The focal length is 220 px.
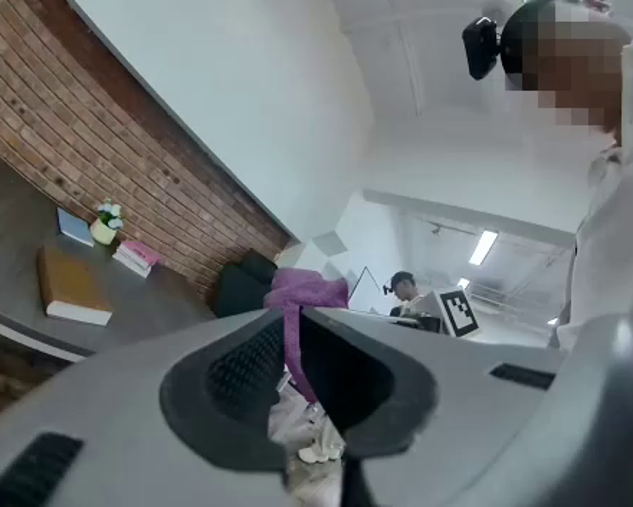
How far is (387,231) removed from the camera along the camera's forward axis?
3.562m

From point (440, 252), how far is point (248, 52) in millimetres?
4453

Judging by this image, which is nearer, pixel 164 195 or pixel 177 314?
pixel 177 314

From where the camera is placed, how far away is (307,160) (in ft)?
4.960

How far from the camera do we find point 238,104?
92.8 cm

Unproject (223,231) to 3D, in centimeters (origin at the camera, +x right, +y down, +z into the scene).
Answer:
(-60.4, -13.1, 133.4)

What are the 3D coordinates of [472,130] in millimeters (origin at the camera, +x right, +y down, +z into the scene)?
(1460, -1018, 1568)

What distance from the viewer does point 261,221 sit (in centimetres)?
155.5

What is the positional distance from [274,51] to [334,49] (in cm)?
71.1

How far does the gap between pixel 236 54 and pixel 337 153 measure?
1.172 metres

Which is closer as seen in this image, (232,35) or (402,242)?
(232,35)

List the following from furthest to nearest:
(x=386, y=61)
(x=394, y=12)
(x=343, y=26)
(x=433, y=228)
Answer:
1. (x=433, y=228)
2. (x=386, y=61)
3. (x=343, y=26)
4. (x=394, y=12)

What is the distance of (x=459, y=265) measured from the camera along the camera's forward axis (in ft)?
13.788

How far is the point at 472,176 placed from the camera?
57.91 inches

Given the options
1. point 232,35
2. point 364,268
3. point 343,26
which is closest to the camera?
point 232,35

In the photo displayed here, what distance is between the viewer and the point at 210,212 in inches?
47.49

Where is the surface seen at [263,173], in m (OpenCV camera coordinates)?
(-0.324, -0.492, 1.254)

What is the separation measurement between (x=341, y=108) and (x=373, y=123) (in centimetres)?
69.3

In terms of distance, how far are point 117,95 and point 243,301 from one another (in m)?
1.397

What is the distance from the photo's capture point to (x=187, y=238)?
114.8cm

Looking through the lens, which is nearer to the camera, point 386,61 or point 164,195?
point 164,195

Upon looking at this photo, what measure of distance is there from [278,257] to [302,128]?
1.062 metres

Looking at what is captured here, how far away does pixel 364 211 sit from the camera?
2058 millimetres
